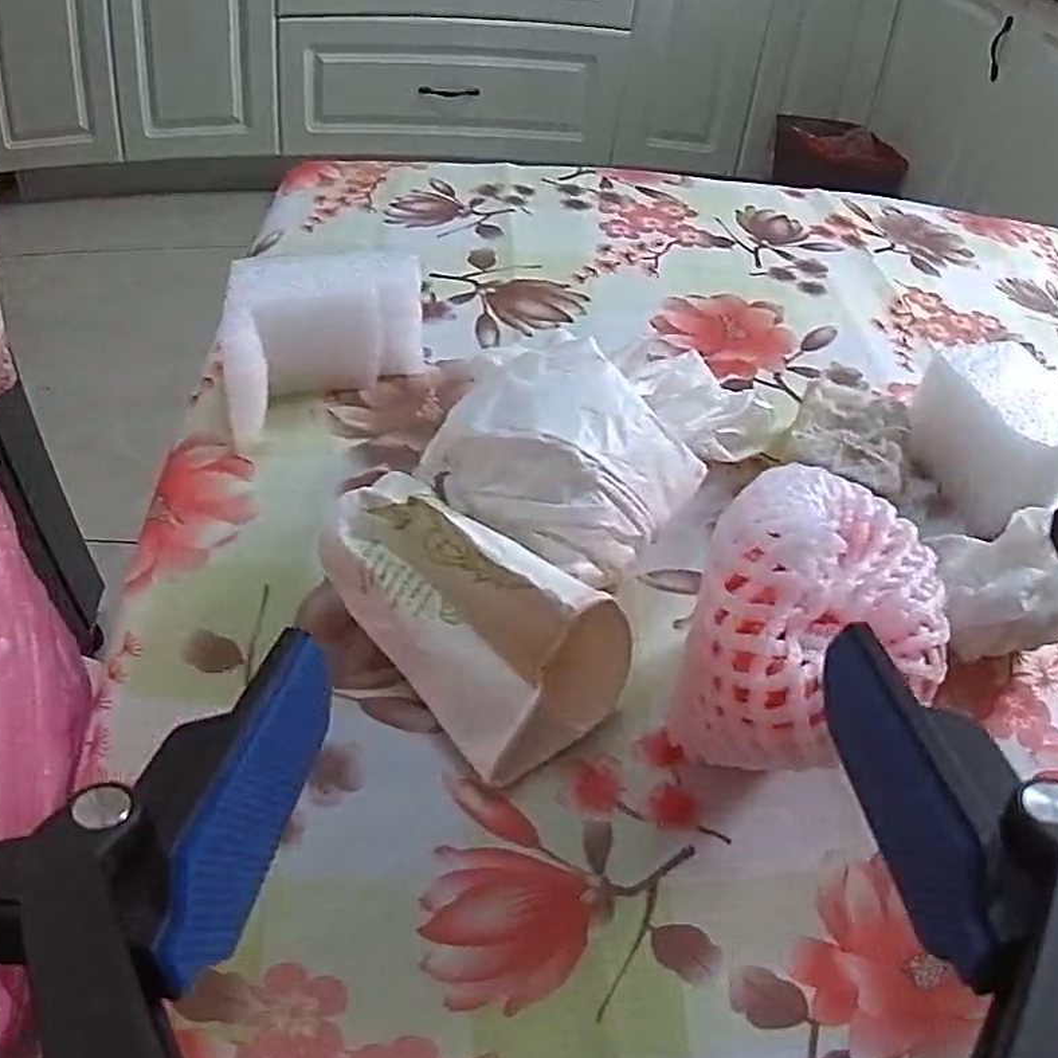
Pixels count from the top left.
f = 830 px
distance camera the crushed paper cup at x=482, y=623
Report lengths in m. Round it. The camera is 0.24m from the crushed paper cup at x=482, y=623.
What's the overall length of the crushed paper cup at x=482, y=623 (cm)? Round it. Approximately 10cm.
